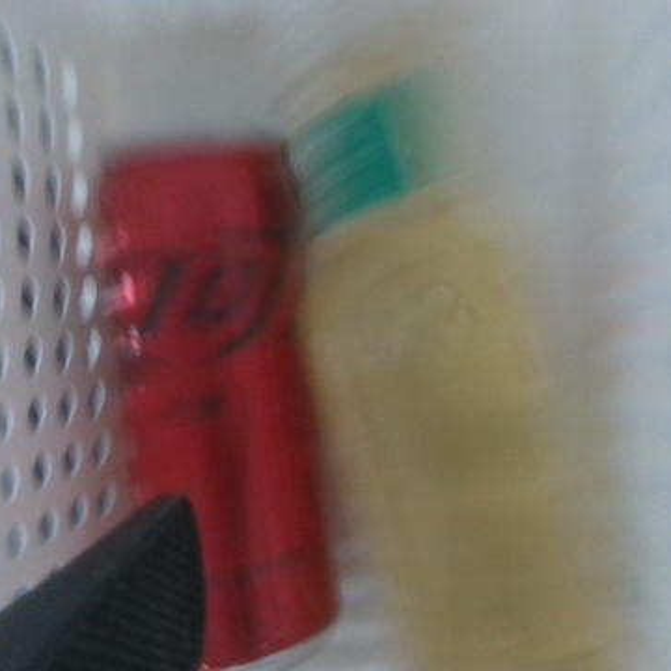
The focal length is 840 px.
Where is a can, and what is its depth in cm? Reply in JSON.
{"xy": [205, 373], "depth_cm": 22.5}
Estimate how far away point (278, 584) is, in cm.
22.7
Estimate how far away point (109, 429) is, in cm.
26.5
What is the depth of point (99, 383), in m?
0.26
